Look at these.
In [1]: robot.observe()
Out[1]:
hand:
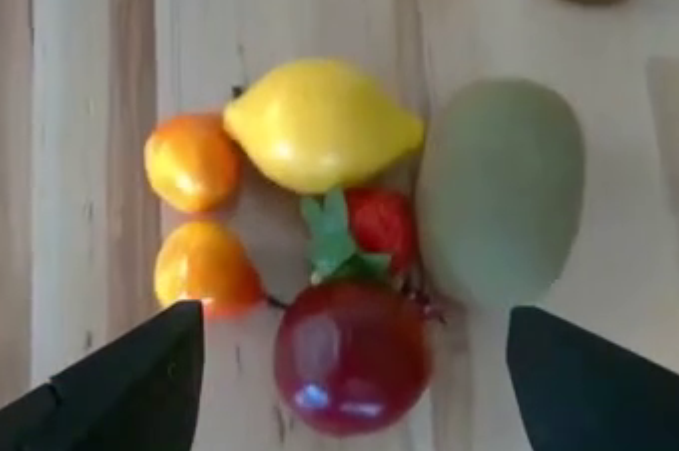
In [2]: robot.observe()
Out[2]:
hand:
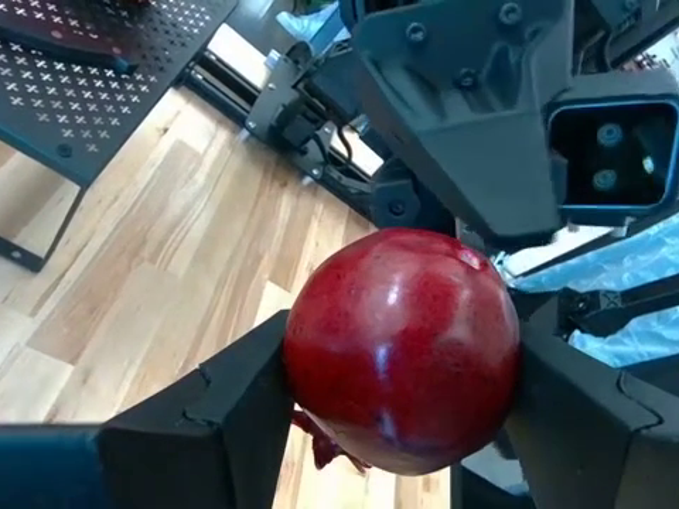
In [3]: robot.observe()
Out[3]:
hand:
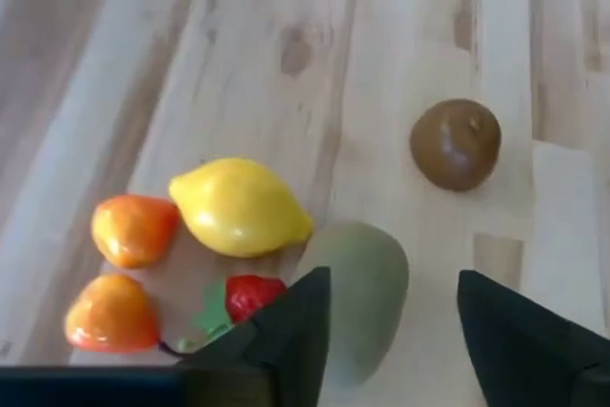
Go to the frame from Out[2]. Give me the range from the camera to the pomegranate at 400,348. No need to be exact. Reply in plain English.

Depth: 78 mm.

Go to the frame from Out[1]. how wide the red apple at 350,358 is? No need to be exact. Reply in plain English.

Best guess: 44 mm.

